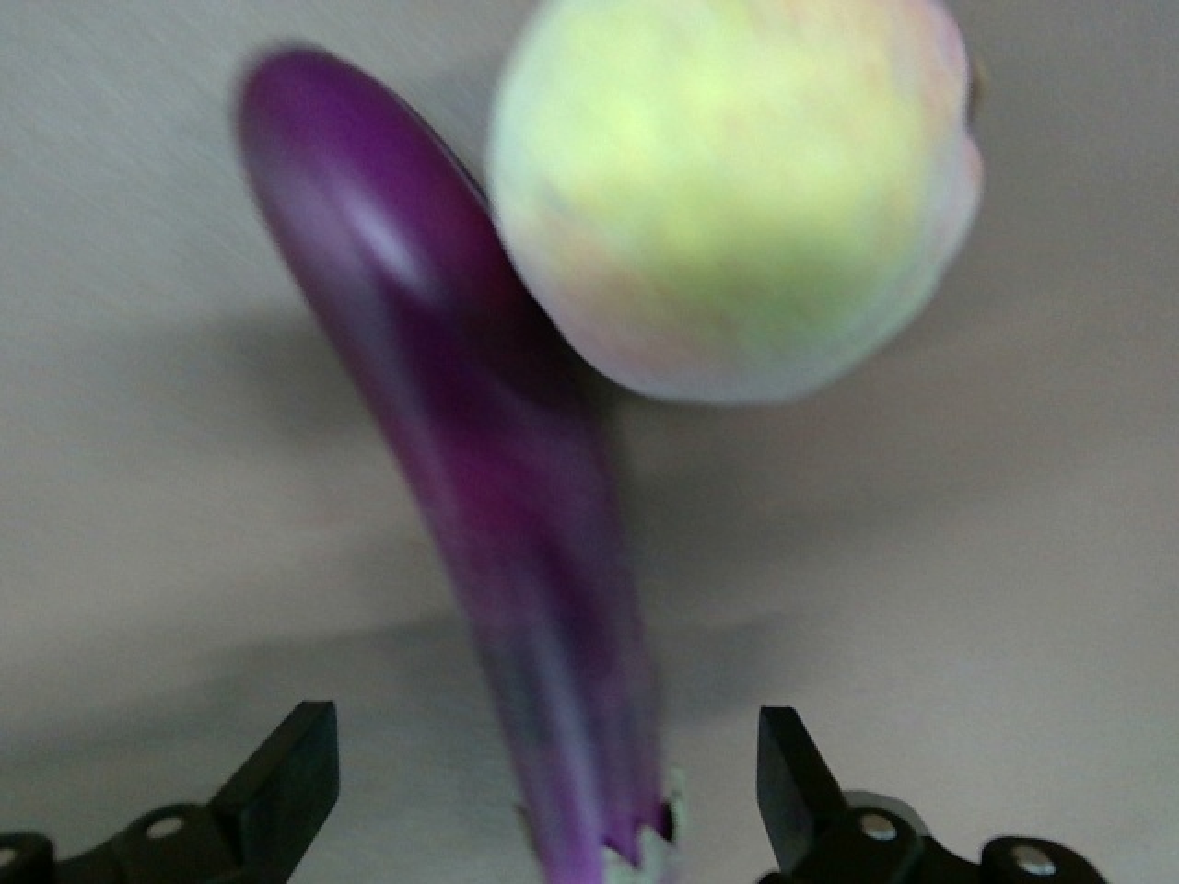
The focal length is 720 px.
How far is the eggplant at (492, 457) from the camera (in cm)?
14.5
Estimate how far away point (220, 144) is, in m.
0.137
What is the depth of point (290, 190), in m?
0.112
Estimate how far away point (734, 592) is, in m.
0.197
